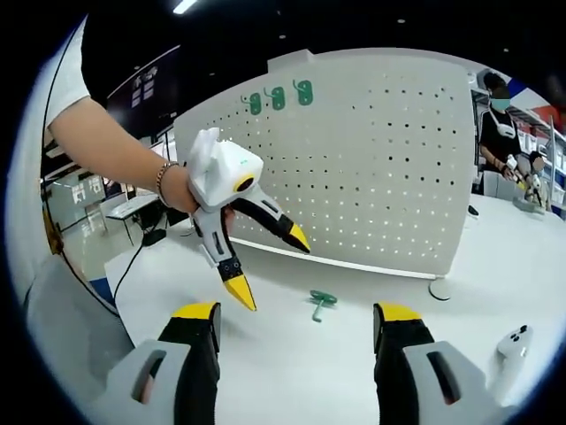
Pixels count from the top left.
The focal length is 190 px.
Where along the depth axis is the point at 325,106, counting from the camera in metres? 0.254
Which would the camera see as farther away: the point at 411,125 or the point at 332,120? point at 332,120
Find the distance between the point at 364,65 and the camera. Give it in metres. 0.196
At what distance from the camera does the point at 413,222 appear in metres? 0.256
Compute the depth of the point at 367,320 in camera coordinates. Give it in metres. 0.222
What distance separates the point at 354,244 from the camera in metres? 0.322
